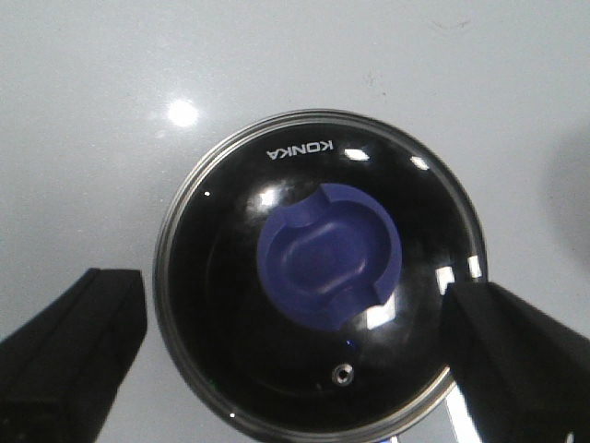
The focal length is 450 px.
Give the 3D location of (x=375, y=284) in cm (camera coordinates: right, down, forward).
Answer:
(3.3, 3.4, 18.5)

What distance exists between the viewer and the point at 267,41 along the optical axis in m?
0.366

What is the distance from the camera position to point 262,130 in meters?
0.248

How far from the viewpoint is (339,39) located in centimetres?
36.7

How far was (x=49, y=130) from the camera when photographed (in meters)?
0.347

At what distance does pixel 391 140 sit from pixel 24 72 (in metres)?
0.297

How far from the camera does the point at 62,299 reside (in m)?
0.089

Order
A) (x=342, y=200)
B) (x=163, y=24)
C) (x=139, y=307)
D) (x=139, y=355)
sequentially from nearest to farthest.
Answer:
(x=139, y=307) < (x=342, y=200) < (x=139, y=355) < (x=163, y=24)

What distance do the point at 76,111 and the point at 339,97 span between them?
204 millimetres

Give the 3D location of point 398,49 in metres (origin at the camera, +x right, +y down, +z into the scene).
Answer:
(0.083, -0.122, 0.365)

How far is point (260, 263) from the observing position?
0.189 m

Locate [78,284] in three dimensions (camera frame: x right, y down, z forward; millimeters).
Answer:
(-45, 17, 94)

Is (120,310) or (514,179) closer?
(120,310)

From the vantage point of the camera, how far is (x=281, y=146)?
0.808ft

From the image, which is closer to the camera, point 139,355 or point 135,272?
point 135,272

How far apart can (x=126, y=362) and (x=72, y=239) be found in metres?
0.271

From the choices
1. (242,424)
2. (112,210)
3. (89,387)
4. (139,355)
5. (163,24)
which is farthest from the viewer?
(163,24)

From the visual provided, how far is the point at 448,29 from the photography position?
0.369 m

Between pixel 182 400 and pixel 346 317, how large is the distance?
0.566 ft

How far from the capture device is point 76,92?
1.163 ft

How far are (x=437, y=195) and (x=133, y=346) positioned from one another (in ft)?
0.610

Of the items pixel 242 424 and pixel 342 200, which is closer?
pixel 342 200

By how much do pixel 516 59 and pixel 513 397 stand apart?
355mm
